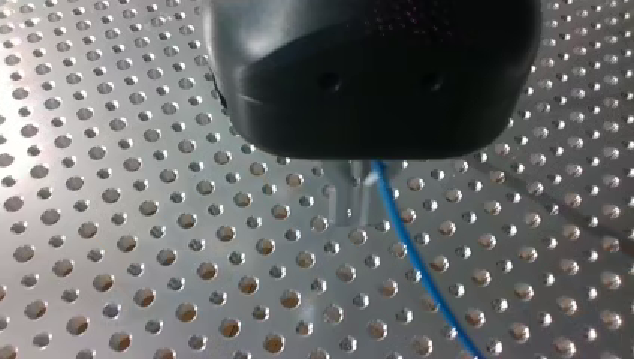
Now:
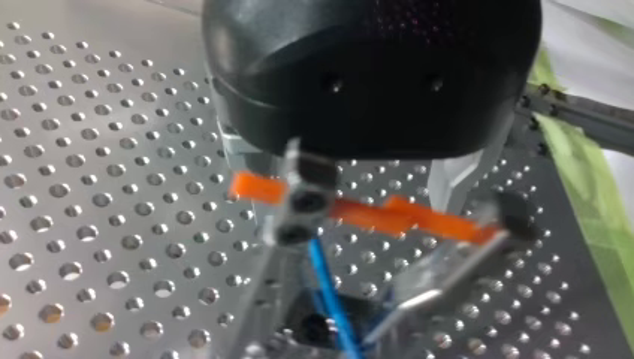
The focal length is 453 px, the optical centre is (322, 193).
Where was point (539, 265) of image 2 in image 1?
out of view
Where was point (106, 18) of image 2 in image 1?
out of view
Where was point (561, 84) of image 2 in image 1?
out of view
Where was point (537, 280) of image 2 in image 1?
out of view
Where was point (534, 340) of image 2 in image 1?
out of view
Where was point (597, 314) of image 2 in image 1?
out of view
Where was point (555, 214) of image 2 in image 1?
out of view
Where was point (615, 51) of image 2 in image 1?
out of view
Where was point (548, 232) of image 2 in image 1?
out of view
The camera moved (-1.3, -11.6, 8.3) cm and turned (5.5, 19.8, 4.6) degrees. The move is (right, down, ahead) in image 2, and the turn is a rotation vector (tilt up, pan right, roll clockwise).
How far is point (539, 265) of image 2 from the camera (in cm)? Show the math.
In image 1: out of view, so can't triangulate
Depth by eye ≈ 28.9 cm
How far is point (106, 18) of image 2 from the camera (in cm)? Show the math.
In image 1: out of view, so can't triangulate
Depth by eye ≈ 30.7 cm
